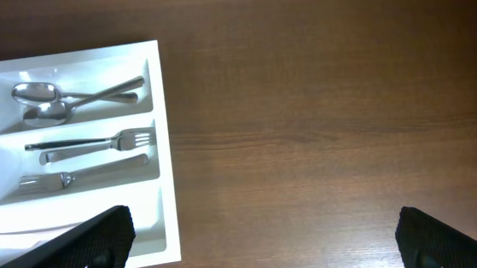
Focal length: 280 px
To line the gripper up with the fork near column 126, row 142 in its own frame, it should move 0.224 metres left and 0.152 metres down.
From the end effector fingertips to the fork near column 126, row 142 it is 0.420 metres.
